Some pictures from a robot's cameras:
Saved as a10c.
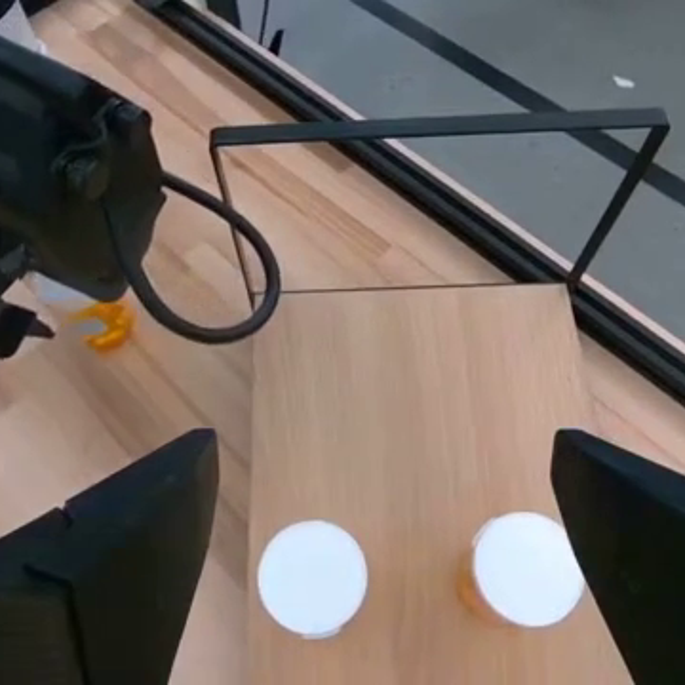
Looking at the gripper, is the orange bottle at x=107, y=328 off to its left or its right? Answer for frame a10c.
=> From what I can see, left.
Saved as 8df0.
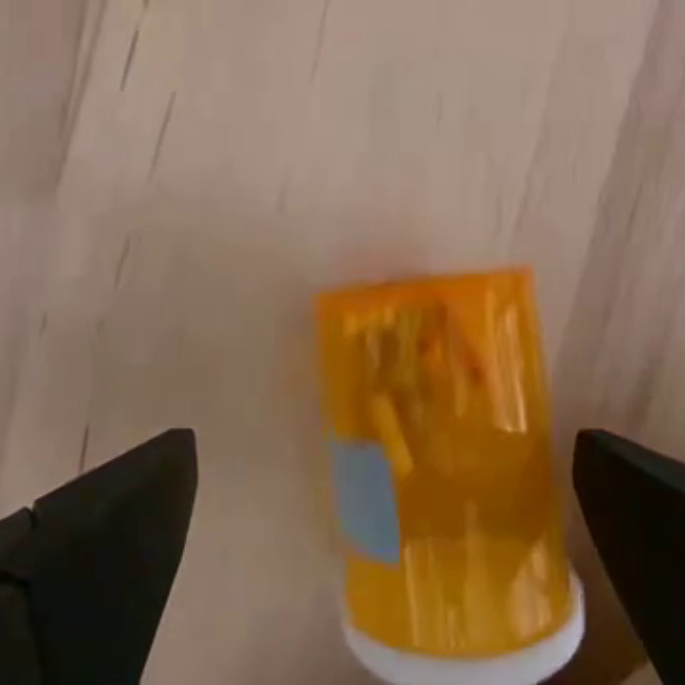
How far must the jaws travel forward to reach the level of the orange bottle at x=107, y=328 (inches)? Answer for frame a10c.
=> Something like 12.3 inches.
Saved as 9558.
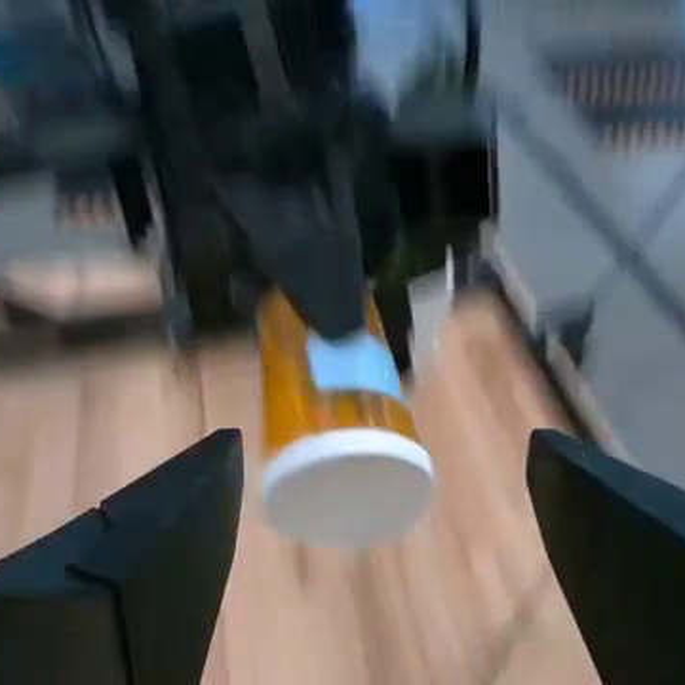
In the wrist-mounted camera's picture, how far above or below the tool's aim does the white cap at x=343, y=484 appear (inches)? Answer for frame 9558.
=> 1.1 inches down in the tool frame.
